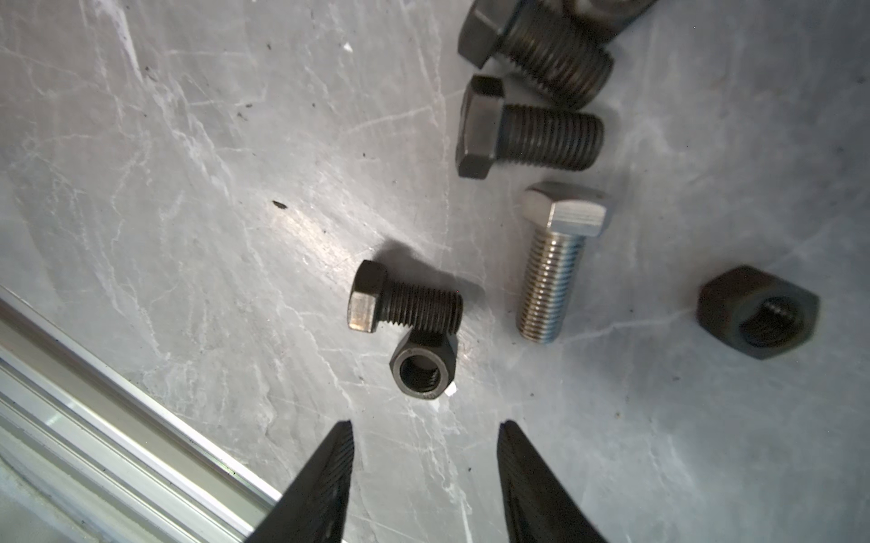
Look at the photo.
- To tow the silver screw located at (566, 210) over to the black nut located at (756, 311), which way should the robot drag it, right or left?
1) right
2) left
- 1
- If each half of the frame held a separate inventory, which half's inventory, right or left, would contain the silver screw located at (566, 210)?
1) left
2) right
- 2
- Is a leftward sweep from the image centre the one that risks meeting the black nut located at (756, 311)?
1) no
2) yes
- 1
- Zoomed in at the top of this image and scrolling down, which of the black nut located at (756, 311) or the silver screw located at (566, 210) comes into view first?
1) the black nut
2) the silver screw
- 2
